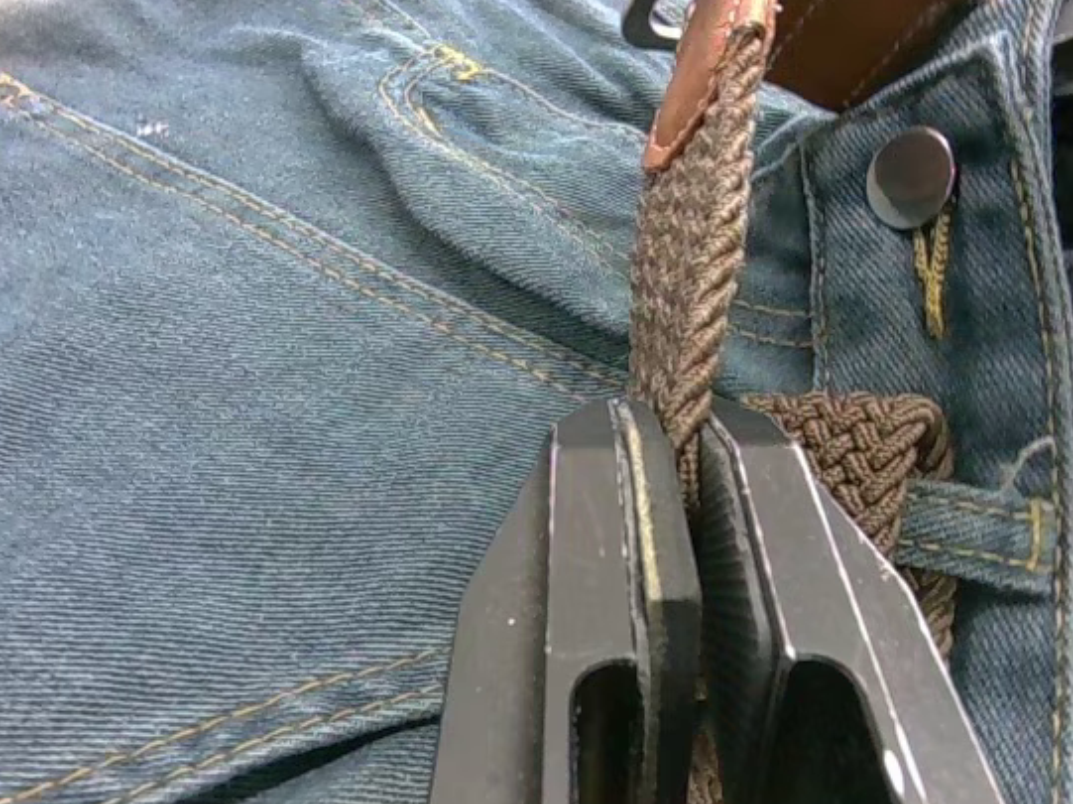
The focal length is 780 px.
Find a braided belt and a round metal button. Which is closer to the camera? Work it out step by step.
Braided belt: at (691, 239), depth: about 9.1 cm
Round metal button: at (911, 177), depth: about 12.8 cm
Comparison: 9.1 < 12.8
Answer: braided belt
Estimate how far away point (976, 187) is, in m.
0.119
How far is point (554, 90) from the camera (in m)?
0.217
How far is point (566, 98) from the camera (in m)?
0.215
